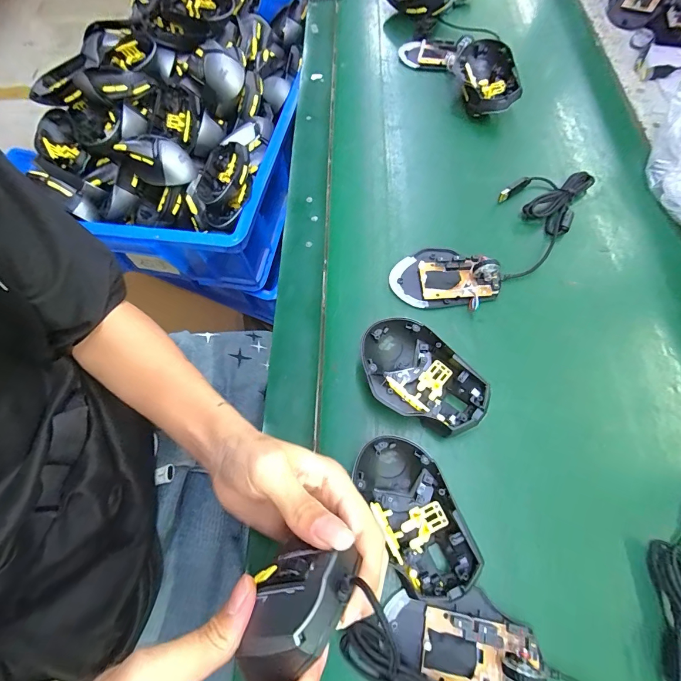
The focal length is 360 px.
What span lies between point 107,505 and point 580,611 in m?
0.39

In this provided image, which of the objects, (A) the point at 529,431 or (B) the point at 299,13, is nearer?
(A) the point at 529,431

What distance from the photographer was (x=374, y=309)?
387mm

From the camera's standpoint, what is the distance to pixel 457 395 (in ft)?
1.07

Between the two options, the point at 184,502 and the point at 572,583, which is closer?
the point at 572,583

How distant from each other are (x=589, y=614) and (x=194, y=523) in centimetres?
35.6

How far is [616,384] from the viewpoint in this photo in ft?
1.10

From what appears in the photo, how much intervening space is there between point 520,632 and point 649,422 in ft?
0.68

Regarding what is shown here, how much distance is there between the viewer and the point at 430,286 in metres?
0.38

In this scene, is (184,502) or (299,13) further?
(299,13)

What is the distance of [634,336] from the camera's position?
35.6 cm

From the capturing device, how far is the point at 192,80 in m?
0.57

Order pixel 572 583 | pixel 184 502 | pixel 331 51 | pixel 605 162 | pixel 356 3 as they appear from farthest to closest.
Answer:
pixel 356 3
pixel 331 51
pixel 605 162
pixel 184 502
pixel 572 583

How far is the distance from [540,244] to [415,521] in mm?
320

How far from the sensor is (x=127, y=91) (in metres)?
0.57

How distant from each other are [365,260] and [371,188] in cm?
10.8

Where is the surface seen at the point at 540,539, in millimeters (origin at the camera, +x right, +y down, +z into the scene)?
(162, 161, 293)

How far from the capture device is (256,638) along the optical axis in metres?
0.17

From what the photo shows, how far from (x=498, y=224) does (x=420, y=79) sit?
0.28 meters

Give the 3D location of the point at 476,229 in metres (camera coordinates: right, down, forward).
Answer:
(0.157, -0.128, 0.418)

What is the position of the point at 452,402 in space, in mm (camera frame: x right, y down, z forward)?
(102, 56, 330)

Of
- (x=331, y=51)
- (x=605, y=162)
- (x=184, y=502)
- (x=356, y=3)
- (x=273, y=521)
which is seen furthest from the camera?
(x=356, y=3)

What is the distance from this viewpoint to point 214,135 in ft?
1.86
